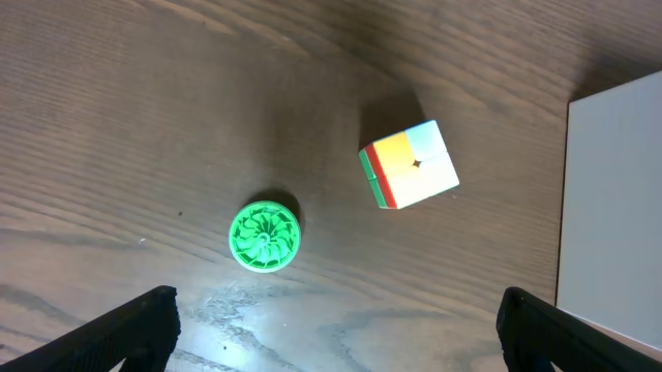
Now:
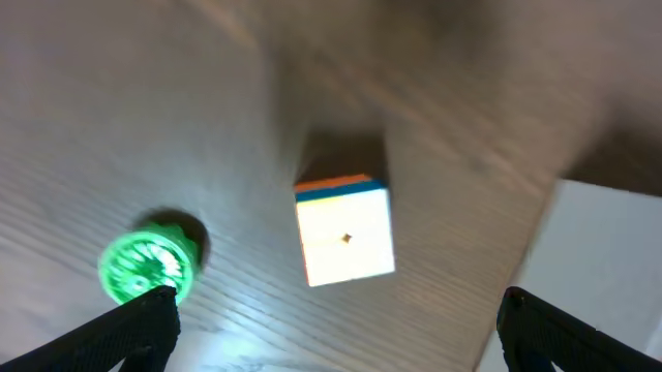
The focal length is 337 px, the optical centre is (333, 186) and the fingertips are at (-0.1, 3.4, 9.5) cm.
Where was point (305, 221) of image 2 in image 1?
[382, 155]
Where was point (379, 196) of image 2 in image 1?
[432, 125]
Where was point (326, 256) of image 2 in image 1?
[405, 181]
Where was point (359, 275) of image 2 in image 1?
[434, 192]
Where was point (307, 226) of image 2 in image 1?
[385, 159]
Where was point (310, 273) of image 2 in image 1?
[396, 197]
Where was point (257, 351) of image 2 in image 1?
[361, 306]
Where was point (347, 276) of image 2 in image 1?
[425, 196]
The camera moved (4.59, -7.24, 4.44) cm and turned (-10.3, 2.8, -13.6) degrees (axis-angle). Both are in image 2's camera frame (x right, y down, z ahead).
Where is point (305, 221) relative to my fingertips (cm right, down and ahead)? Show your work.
In image 1: (382, 155)
Lens distortion: small
With the camera's turn undone = (382, 155) rotated by (10.3, -2.8, 13.6) degrees = (380, 104)
Disparity in y = 104 - 221 = -117 px
Pixels from centre = 104 - 186 = -82 px
Depth = (focal length * move down - pixels from centre * move ahead) / disparity = (337 * (-7.24) - (-82) * 4.44) / (-117) = (-2439.88 - (-364.08)) / (-117) = -2075.8 / (-117) = 17.7 cm
Right of the camera = (x - centre x) * depth / focal length = (305 - 333) * 17.7 / 337 = -1.5 cm
Down from the camera = (y - centre y) * depth / focal length = (221 - 186) * 17.7 / 337 = 1.8 cm
Offset = (right, down, depth) - fingertips = (-1.5, 1.8, 17.7) - (-0.1, 3.4, 9.5) = (-1.4, -1.6, 8.2) cm
Between the fingers? no
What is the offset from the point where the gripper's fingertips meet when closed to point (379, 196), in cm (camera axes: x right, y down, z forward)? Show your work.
In image 1: (432, 125)
Lens distortion: small
With the camera's turn undone = (432, 125) rotated by (10.3, -2.8, 13.6) degrees = (437, 86)
Disparity in y = 86 - 196 = -110 px
Pixels from centre = 86 - 186 = -100 px
Depth = (focal length * move down - pixels from centre * move ahead) / disparity = (337 * (-7.24) - (-100) * 4.44) / (-110) = (-2439.88 - (-444)) / (-110) = -1995.88 / (-110) = 18.1 cm
Right of the camera = (x - centre x) * depth / focal length = (379 - 333) * 18.1 / 337 = 2.5 cm
Down from the camera = (y - centre y) * depth / focal length = (196 - 186) * 18.1 / 337 = 0.5 cm
Offset = (right, down, depth) - fingertips = (2.5, 0.5, 18.1) - (-0.1, 3.4, 9.5) = (2.6, -2.9, 8.6) cm
Between the fingers? no
